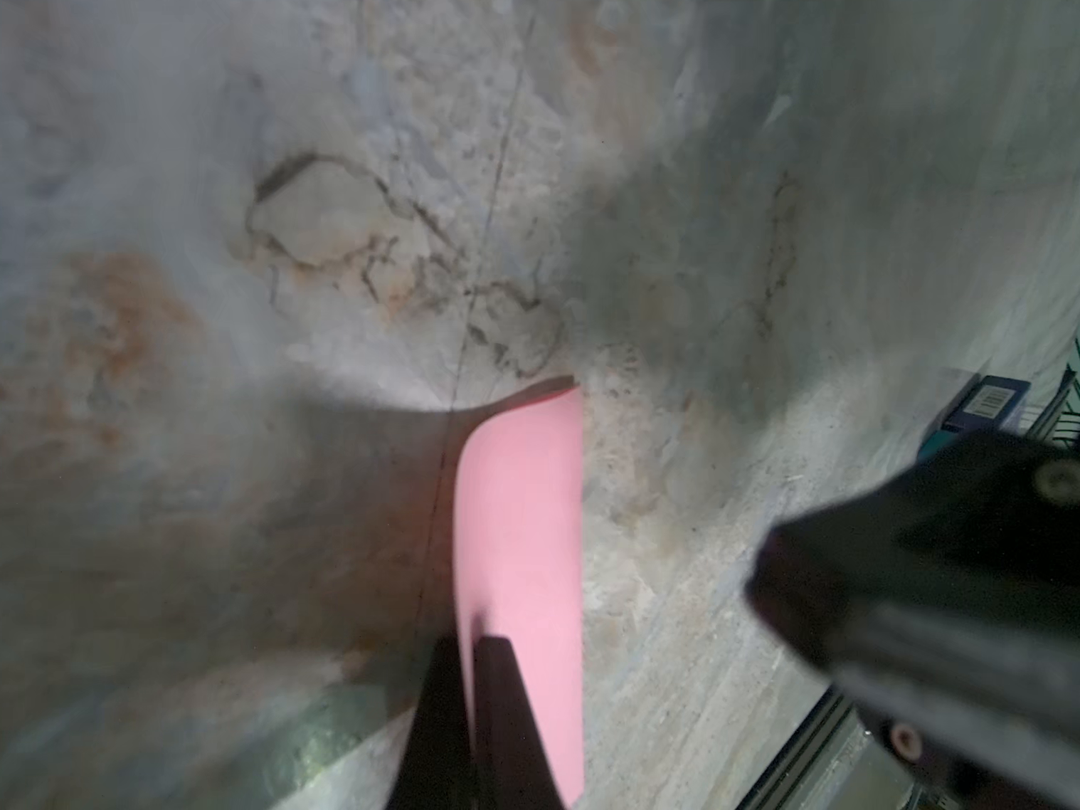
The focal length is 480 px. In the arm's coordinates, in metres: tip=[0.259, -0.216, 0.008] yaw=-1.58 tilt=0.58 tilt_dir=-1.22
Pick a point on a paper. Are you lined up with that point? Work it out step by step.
Paper: at (525, 518)
Spot straight below the gripper: (460, 645)
Gap right in the picture ≈ 0.014 m
Gap up in the picture ≈ 0.024 m
Picture right, in the arm's axes = (cos(yaw), sin(yaw)) = (cos(-1.58), sin(-1.58)) = (-0.009, -1.000)
Picture up, in the arm's axes = (-sin(yaw), cos(yaw)) = (1.000, -0.009)
Move = gap right × picture right + gap up × picture up = 0.014 × (-0.009, -1.000) + 0.024 × (1.000, -0.009) = (0.024, -0.014) m
Target = tip + move = (0.259, -0.216) + (0.024, -0.014) = (0.283, -0.230) m
Distance to move = √(0.024² + (-0.014)²) = 0.028 m
Lined up (within 0.02 m)? 0.028 ≥ 0.02, so no
